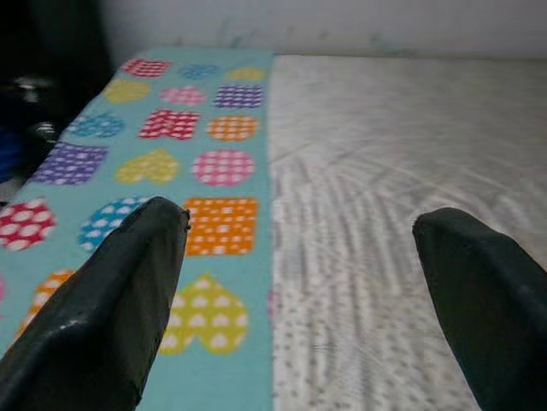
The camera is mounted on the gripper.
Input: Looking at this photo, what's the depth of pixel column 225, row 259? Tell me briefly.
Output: Somewhere near 541mm.
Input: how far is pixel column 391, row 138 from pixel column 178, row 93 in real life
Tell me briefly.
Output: About 588mm.
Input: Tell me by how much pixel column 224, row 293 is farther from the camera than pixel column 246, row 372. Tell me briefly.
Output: 85mm farther.
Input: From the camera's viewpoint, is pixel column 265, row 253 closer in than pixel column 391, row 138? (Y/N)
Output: Y
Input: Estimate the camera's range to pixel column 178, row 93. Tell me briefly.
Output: About 981mm.
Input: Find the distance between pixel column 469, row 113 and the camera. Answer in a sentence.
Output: I'd estimate 939mm.
